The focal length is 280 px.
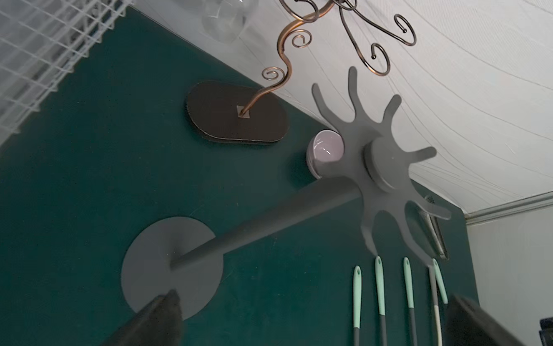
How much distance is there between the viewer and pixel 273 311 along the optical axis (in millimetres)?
501

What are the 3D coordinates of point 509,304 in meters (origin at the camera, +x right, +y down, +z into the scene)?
(0.689, 0.363, 0.766)

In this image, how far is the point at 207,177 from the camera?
52.1cm

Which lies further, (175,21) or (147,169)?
(175,21)

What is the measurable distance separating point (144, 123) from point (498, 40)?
0.630 m

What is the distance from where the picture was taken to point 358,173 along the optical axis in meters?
0.133

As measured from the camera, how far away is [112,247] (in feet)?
1.397

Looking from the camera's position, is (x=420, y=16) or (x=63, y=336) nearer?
(x=63, y=336)

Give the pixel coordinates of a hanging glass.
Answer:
(229, 3)

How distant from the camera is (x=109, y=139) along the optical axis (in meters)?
0.466

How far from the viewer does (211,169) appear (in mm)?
528

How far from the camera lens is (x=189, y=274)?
45.6 centimetres

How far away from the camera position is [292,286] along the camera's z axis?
53.0 centimetres

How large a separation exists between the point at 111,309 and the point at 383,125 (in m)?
0.416

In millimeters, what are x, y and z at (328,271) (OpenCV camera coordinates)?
(110, 187, 577)

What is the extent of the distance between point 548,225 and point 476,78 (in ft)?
1.841

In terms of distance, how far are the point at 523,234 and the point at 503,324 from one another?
25.5 cm

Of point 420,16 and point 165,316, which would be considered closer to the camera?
point 165,316
